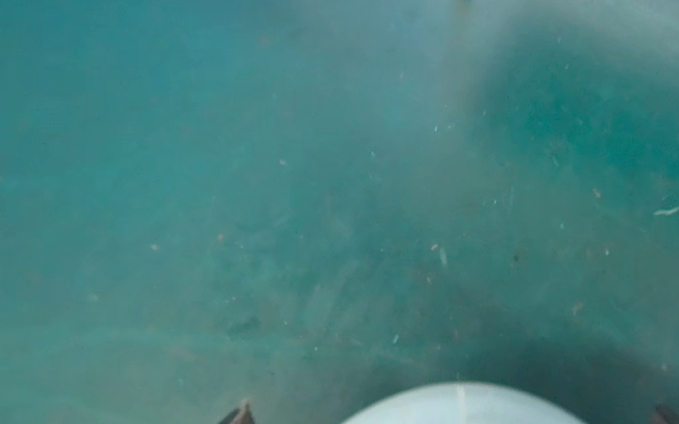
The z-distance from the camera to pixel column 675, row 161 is 7.1 in.
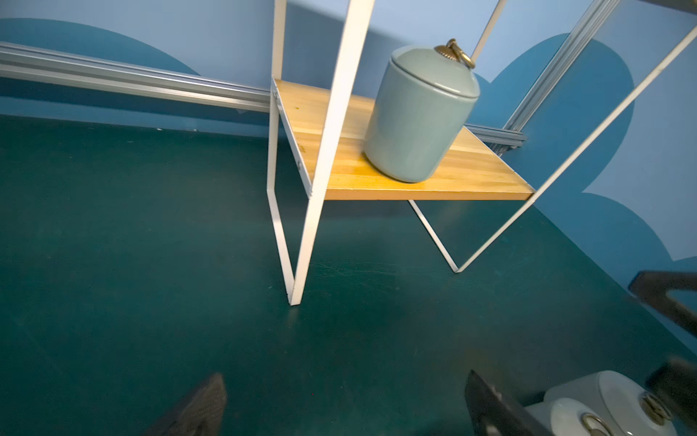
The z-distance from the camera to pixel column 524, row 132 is 28.3 in.
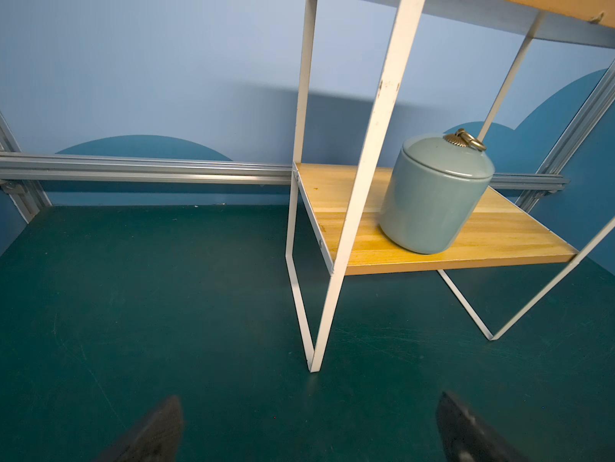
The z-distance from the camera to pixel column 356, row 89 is 20.0 in.
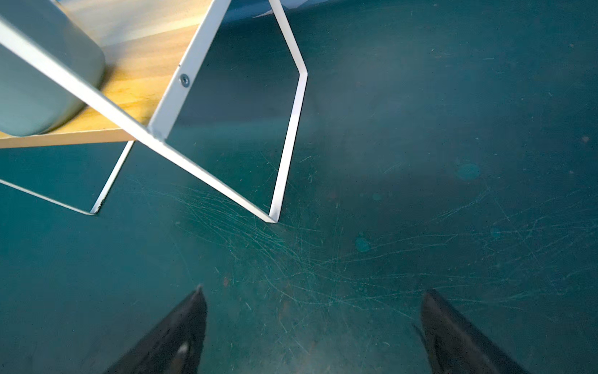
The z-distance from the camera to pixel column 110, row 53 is 7.5 in.
